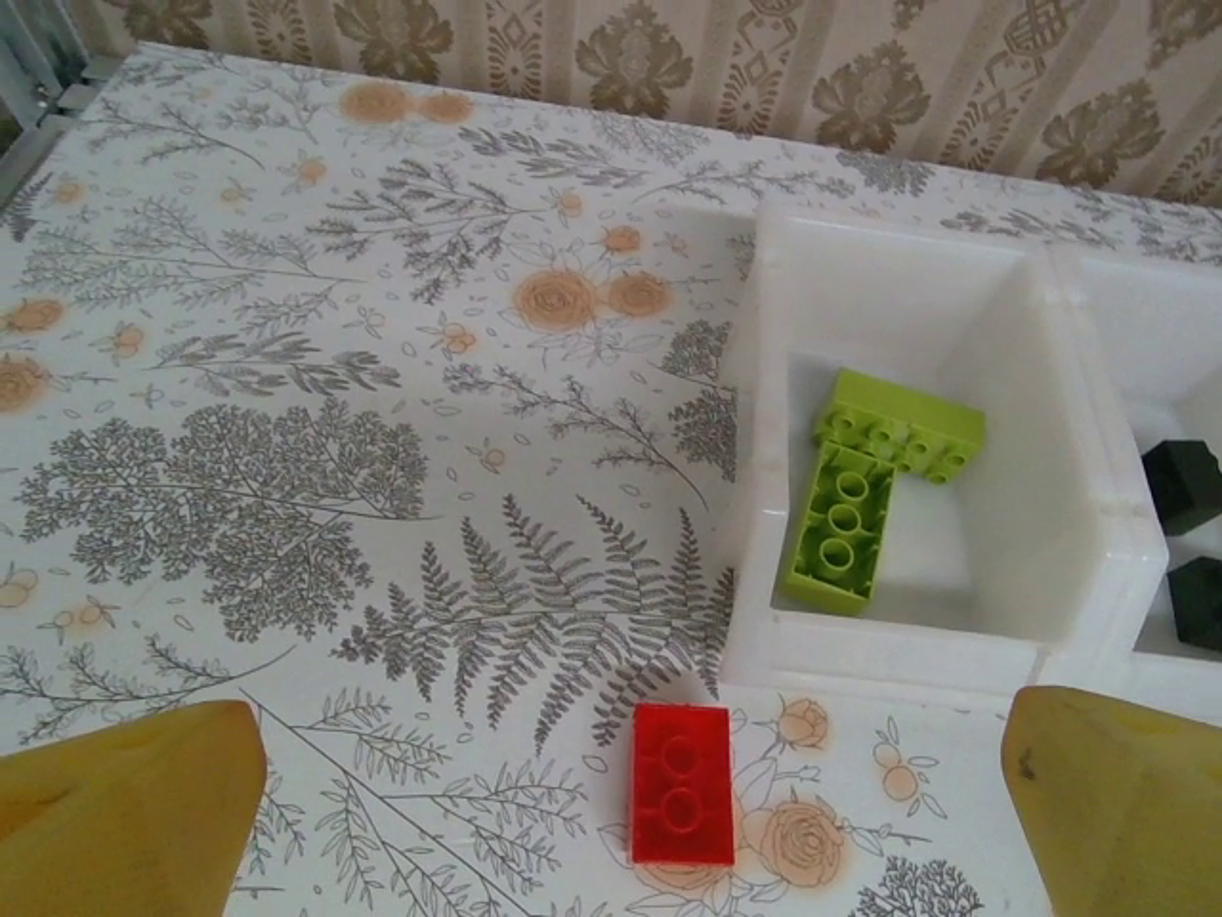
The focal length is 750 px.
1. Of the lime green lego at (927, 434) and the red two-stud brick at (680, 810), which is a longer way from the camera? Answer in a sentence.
Looking at the lime green lego at (927, 434) and the red two-stud brick at (680, 810), the one further back is the lime green lego.
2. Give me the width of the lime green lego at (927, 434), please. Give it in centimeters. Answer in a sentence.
The lime green lego at (927, 434) is approximately 3 cm in width.
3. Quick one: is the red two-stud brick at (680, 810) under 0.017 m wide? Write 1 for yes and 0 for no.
0
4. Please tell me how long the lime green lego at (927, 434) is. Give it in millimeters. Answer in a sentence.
A ruler laid along the lime green lego at (927, 434) would read about 63 mm.
